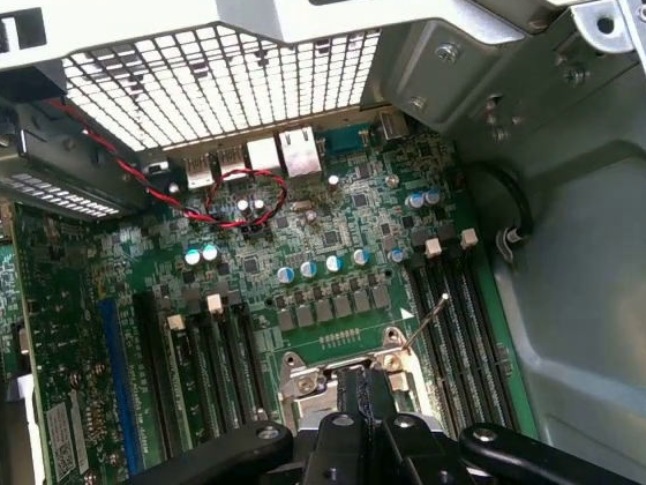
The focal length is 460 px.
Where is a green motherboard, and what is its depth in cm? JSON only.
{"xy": [178, 329], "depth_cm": 22.2}
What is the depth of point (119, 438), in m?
0.215
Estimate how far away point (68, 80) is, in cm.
12.3
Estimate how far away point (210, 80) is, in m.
0.164
